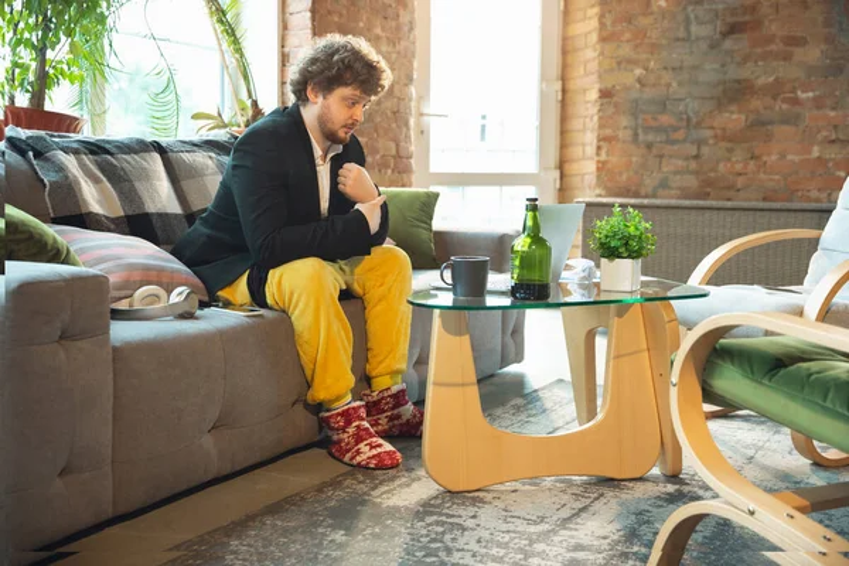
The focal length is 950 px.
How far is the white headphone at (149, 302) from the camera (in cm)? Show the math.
Edge pixels: (110, 305), (199, 305)
True size across the line of sight ≈ 20.8 cm
Size in the image = 199 - 110 = 89 px
Depth = focal length · true size / size in the image = 950 · 20.8 / 89 = 222.0 cm
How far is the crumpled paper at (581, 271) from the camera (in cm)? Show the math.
Edge pixels: (561, 275), (599, 275)
True size across the line of sight ≈ 10.1 cm
Size in the image = 599 - 561 = 38 px
Depth = focal length · true size / size in the image = 950 · 10.1 / 38 = 252.5 cm
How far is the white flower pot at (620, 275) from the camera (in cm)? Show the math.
Edge pixels: (600, 275), (641, 275)
True size across the line of sight ≈ 9.8 cm
Size in the image = 641 - 600 = 41 px
Depth = focal length · true size / size in the image = 950 · 9.8 / 41 = 227.1 cm
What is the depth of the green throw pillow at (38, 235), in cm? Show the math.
Edge pixels: (0, 255), (76, 255)
True size across the line of sight ≈ 15.5 cm
Size in the image = 76 - 0 = 76 px
Depth = focal length · true size / size in the image = 950 · 15.5 / 76 = 193.8 cm
